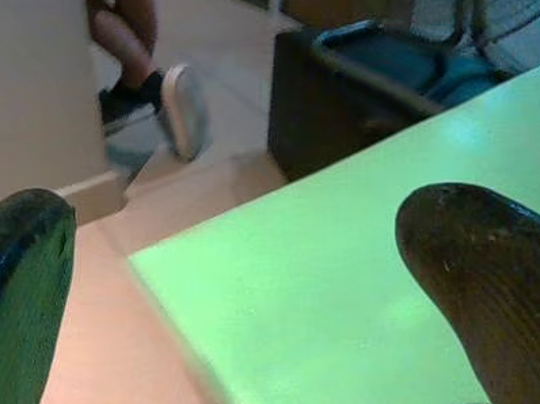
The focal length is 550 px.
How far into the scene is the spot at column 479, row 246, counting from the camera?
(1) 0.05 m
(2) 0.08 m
2
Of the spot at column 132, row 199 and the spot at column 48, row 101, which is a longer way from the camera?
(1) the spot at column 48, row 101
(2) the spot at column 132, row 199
2
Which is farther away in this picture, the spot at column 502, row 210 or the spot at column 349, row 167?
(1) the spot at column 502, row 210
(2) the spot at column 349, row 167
2
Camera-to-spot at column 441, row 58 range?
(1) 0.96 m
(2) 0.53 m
1
